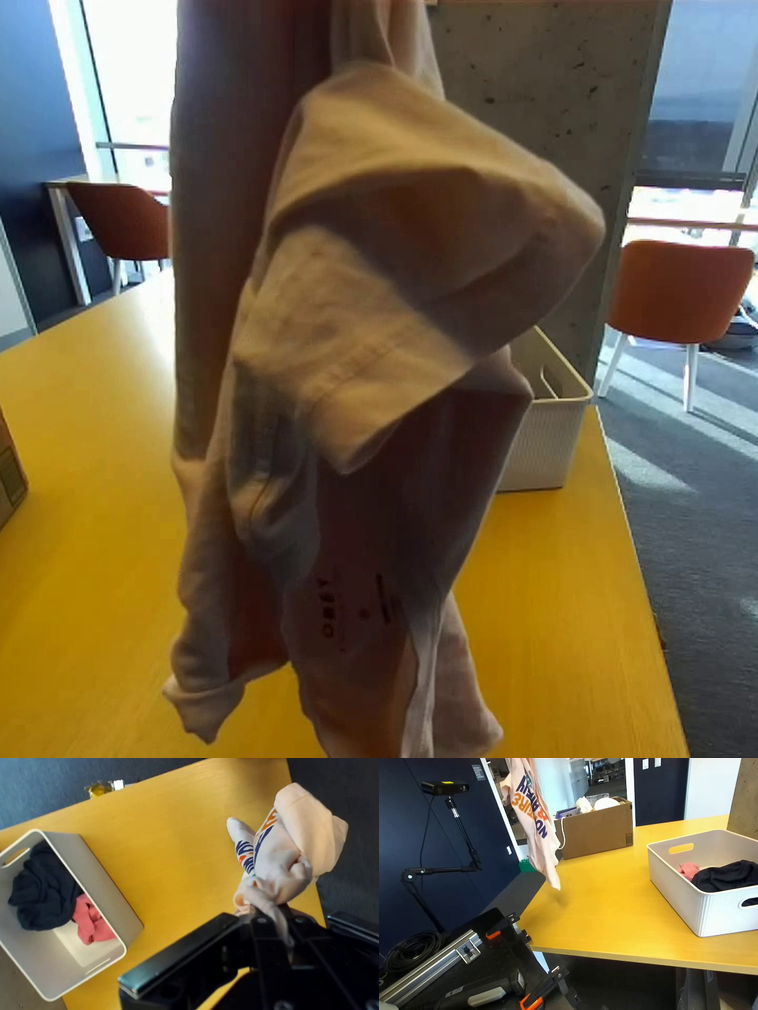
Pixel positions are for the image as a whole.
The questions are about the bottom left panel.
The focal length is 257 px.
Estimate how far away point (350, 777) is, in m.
1.441
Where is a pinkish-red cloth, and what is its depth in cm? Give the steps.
Pixel: (91, 922)
Edges: (75, 904), (100, 941)
Size in the image = √((100 − 75)² + (941 − 904)²) = 45 px
True size ≈ 12.8 cm
Distance from the camera = focal length × true size ÷ size in the image = 257 × 12.8 ÷ 45 = 73.1 cm
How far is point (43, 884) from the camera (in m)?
0.702
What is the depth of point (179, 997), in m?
0.086
